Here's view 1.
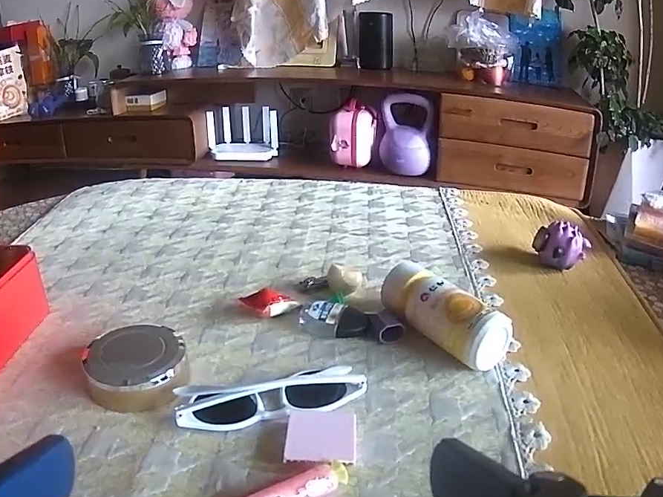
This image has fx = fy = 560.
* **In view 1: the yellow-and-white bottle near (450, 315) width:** 4 centimetres.
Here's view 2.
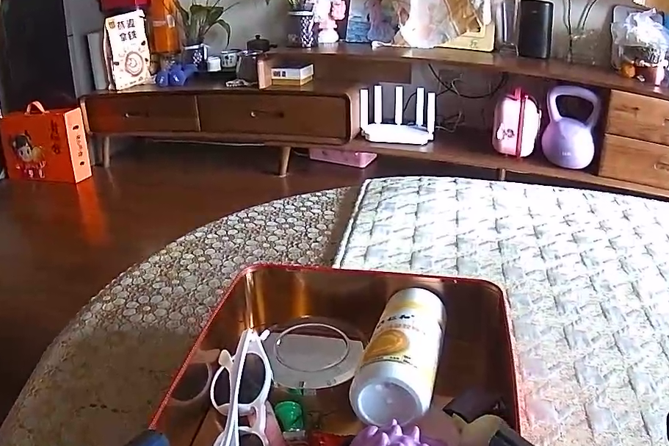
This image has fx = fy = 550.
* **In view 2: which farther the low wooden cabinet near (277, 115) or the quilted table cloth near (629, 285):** The low wooden cabinet.
